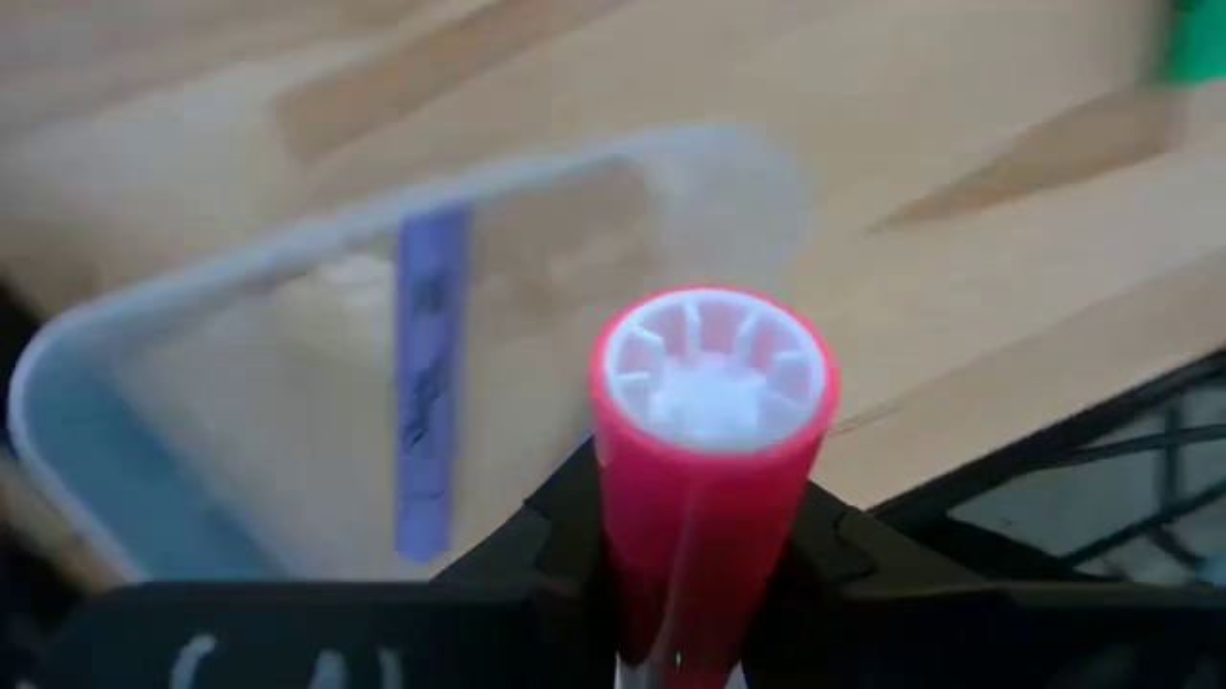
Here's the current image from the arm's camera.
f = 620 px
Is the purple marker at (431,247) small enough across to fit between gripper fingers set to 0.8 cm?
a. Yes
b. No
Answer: b
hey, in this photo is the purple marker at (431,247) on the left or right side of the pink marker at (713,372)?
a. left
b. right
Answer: a
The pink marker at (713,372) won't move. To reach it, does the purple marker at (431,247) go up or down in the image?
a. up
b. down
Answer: b
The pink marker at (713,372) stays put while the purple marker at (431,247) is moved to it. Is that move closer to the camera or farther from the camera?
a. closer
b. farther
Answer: a
